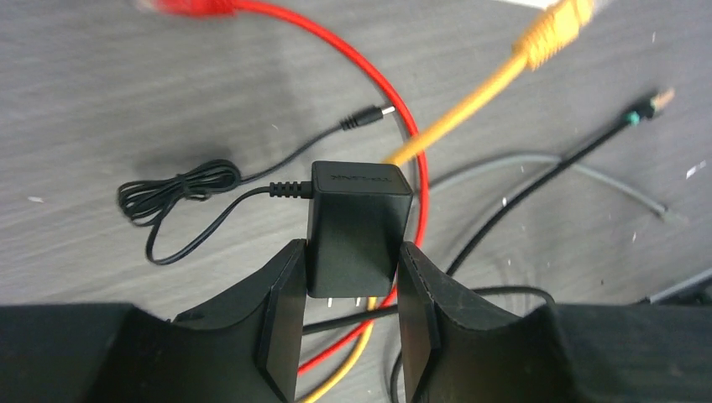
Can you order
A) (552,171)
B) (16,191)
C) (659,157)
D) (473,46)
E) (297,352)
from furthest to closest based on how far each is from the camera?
(659,157), (552,171), (473,46), (16,191), (297,352)

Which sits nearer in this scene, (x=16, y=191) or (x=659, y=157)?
(x=16, y=191)

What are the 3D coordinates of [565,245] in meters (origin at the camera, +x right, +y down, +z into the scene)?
(0.197, 0.041, 0.339)

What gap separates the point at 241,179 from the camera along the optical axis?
0.706 feet

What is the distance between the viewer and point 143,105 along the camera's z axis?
0.188m

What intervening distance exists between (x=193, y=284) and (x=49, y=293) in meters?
0.076

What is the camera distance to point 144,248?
212mm

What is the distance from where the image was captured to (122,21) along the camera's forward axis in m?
0.173

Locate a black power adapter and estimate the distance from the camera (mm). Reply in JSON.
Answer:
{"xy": [361, 214], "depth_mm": 125}

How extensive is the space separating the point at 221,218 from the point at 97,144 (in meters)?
0.073

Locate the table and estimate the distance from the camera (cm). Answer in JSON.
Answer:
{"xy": [127, 75], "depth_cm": 18.1}

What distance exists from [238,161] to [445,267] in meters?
0.184

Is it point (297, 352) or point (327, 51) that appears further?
point (327, 51)

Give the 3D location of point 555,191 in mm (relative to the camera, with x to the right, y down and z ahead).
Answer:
(171, -10, 310)

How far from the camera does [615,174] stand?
0.327 meters

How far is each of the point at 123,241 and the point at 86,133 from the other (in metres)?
0.063

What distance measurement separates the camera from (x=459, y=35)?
0.231m

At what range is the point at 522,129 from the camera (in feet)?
0.902

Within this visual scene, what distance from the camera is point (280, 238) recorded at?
24.1cm
